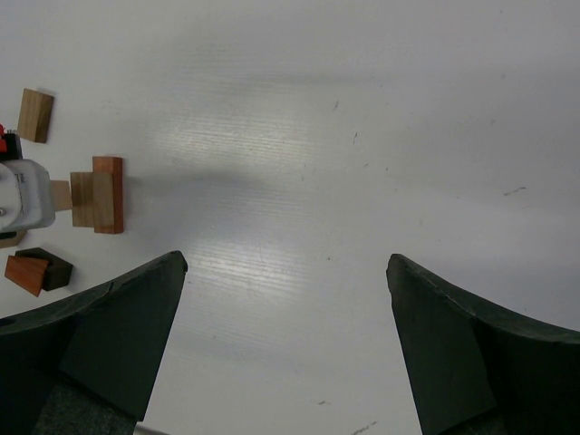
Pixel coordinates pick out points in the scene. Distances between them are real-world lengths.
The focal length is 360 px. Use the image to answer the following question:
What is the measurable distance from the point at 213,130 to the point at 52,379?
1.109ft

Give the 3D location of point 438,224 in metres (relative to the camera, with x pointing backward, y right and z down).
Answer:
(-0.333, 0.132, 0.008)

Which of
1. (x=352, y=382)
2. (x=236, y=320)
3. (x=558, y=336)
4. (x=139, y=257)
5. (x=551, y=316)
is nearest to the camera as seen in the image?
(x=558, y=336)

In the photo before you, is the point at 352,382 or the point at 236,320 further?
the point at 236,320

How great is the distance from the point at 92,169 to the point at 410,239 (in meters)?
0.36

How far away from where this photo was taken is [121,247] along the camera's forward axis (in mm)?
426

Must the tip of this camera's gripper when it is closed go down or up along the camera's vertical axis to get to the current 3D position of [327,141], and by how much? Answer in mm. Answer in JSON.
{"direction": "up", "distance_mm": 91}

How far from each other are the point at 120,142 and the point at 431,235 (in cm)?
35.7

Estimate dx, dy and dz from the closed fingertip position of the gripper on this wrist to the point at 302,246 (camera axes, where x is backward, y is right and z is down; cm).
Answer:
(-21.9, 1.1, 1.3)

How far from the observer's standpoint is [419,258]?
1.115 ft

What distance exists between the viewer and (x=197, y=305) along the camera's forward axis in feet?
1.33

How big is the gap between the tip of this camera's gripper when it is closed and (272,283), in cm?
23.8

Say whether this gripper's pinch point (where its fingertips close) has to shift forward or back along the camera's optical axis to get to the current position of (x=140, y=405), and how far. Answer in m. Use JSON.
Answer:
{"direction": "back", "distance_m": 0.039}

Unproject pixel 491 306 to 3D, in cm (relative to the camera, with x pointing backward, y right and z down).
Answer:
(-9.0, 5.0, 2.3)

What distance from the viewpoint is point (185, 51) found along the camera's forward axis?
38.3cm

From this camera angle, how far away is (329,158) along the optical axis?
35.3 centimetres

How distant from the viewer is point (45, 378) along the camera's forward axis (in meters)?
0.07

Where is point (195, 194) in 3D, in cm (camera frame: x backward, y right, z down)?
(-39.4, -11.3, -2.3)

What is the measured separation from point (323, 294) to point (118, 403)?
0.28 m

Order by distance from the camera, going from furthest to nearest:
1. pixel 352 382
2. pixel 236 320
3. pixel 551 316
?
pixel 236 320
pixel 352 382
pixel 551 316

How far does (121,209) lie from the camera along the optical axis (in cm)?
41.9

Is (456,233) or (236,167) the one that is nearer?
(456,233)

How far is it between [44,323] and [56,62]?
1.552 feet

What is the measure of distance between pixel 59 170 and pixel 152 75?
0.17 meters

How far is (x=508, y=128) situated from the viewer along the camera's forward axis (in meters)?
0.31

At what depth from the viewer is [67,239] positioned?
1.462 feet

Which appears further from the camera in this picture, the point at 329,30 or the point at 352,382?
the point at 352,382
